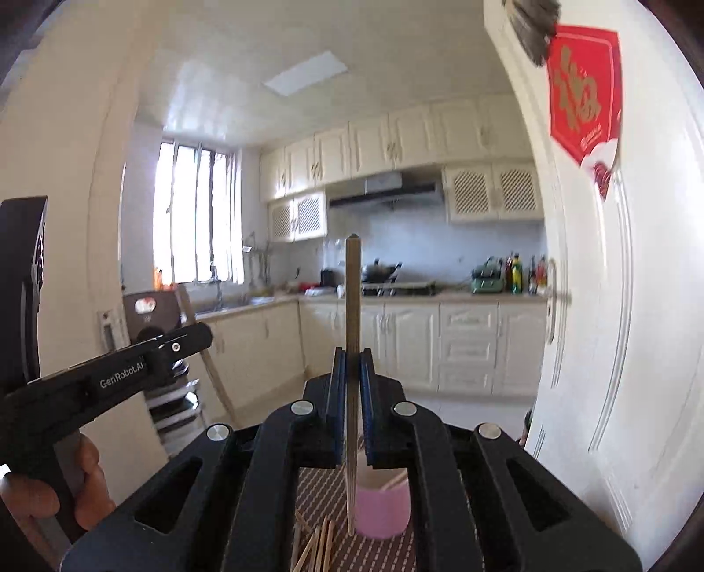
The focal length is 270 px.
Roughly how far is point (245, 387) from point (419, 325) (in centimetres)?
132.8

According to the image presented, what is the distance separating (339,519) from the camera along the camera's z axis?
0.275 m

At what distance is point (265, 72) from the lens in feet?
4.321

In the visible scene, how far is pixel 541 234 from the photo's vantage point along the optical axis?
1.734 m

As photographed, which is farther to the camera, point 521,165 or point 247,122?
point 247,122

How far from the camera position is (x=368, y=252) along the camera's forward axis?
2.550m

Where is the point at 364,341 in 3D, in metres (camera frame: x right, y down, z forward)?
(0.112, 0.414, 2.086)

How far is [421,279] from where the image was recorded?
234.3cm

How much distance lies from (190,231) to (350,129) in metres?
1.674

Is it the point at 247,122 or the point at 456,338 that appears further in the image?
the point at 247,122

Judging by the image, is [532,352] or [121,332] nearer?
[121,332]

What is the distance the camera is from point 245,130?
2.071 meters

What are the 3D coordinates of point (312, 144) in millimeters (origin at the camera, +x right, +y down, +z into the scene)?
(-353, -1358, 2309)

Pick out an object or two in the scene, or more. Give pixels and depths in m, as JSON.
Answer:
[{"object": "cup", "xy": [382, 513], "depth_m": 0.226}]

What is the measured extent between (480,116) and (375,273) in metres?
1.568

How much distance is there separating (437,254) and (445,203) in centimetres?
48.3

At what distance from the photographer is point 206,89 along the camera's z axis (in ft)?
4.400

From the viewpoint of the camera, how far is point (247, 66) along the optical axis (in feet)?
3.950
